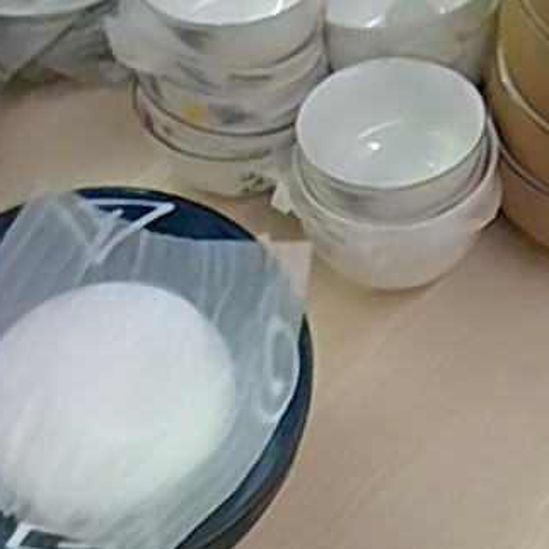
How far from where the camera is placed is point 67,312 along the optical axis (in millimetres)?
548

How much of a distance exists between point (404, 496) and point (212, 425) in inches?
5.43

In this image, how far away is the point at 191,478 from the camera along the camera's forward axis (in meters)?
0.487

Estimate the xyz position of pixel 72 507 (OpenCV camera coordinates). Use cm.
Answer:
(-9.1, 10.6, 48.4)

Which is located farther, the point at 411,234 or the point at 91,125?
the point at 91,125

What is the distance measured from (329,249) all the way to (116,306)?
13.6cm

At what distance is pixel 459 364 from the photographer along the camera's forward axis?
632 millimetres

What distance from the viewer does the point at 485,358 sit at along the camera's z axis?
24.96 inches

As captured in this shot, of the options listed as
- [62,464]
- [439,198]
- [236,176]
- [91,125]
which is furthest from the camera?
[91,125]

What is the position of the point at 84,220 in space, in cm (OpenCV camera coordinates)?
(-9.8, -2.8, 54.3)

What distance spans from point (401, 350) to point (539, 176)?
138mm

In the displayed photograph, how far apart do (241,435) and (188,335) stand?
72 millimetres

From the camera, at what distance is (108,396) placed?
0.535m

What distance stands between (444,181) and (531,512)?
196mm

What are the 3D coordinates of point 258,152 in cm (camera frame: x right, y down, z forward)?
(-1.0, -7.8, 65.2)

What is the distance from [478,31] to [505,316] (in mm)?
185

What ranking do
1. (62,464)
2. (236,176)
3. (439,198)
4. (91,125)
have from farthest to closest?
1. (91,125)
2. (236,176)
3. (439,198)
4. (62,464)

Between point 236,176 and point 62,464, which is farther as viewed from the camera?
point 236,176

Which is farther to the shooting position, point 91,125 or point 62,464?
point 91,125

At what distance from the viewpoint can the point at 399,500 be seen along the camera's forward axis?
0.585 m

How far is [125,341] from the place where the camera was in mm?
543

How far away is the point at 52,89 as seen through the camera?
0.781m

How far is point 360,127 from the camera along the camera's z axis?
63.5 centimetres
